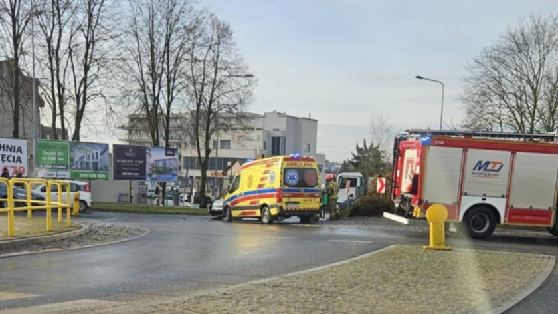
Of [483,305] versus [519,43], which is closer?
[483,305]

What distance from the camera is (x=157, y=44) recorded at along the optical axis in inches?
1506

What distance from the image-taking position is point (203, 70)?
128ft

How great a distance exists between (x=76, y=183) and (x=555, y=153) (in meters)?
22.2

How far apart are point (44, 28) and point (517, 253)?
104ft

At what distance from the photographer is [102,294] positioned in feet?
21.7

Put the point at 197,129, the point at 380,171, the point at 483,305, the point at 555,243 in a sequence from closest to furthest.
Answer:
the point at 483,305 → the point at 555,243 → the point at 197,129 → the point at 380,171

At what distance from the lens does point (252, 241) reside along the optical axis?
1312cm

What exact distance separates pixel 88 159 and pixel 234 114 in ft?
38.3

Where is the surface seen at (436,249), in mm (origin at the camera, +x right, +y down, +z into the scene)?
(3381, 1980, 10812)

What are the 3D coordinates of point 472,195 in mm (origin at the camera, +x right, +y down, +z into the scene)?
(5622, 1128, 14586)

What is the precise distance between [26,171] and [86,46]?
9835 millimetres

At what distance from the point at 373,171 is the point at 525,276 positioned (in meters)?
48.7

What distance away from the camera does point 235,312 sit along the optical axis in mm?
5438

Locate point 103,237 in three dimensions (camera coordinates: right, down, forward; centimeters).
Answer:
(-464, 213, 1326)

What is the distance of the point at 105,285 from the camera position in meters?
7.18

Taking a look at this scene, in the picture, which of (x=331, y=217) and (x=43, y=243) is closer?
(x=43, y=243)

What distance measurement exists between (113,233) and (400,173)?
895 cm

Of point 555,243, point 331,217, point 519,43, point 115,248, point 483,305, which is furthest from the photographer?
point 519,43

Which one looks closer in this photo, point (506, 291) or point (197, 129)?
point (506, 291)

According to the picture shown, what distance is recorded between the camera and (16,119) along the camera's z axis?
32.7 meters

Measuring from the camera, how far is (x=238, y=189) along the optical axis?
2217 cm

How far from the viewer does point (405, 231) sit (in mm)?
16781
